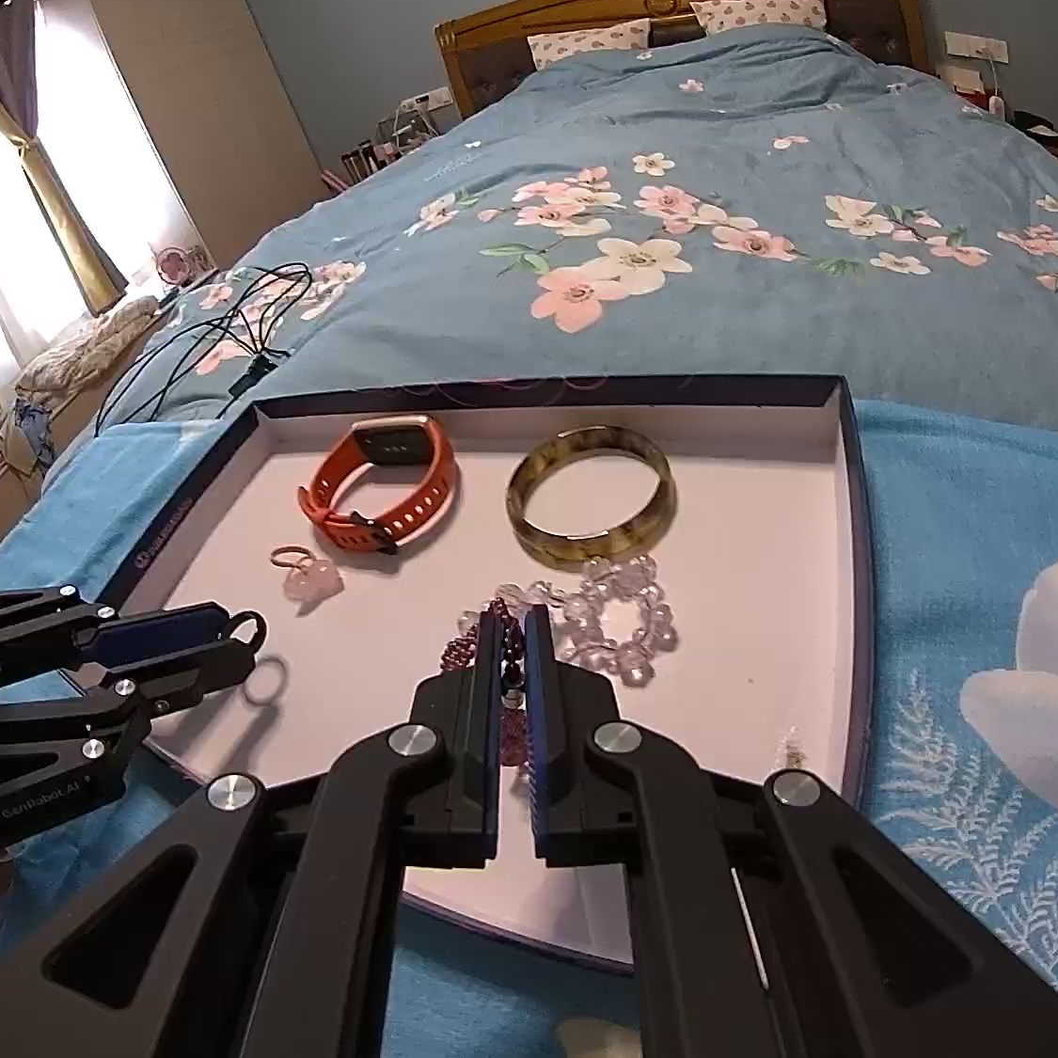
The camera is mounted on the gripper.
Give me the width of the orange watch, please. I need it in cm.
6.6
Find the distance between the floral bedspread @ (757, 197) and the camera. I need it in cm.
60.3
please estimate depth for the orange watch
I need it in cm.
24.9
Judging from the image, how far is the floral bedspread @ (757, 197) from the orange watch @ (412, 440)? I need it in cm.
60.2
